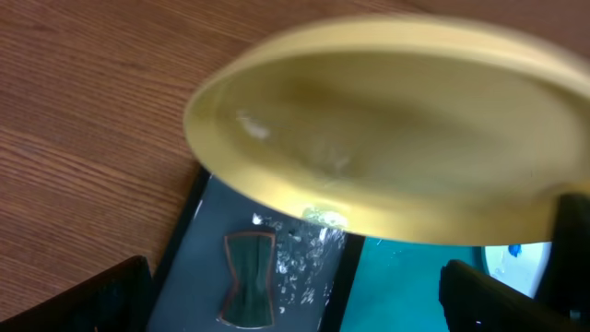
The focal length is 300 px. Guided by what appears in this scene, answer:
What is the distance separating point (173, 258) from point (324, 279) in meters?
0.162

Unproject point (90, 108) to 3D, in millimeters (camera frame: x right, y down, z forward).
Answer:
(-227, -64, 326)

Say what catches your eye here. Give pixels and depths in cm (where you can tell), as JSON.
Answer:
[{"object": "held plate", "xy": [387, 129]}, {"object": "sponge", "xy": [249, 276], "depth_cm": 31.9}]

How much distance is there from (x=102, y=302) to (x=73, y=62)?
1.192 ft

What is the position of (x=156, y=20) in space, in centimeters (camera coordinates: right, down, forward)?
(-17.2, -17.8, 36.2)

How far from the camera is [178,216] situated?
0.321m

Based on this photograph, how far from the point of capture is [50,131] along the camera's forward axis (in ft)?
1.029

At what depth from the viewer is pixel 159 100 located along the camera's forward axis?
0.343m

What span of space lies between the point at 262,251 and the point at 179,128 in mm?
167

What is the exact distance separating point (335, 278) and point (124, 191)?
0.247 metres

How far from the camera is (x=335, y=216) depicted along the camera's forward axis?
0.213 m

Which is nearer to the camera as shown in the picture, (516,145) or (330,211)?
(516,145)

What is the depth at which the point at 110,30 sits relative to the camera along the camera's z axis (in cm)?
34.8

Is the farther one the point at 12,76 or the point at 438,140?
the point at 12,76

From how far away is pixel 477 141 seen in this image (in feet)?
0.449

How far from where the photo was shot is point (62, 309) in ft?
0.201

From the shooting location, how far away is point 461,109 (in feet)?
0.396

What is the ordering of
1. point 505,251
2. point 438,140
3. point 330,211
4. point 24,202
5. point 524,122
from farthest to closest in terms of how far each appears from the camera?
1. point 505,251
2. point 24,202
3. point 330,211
4. point 438,140
5. point 524,122
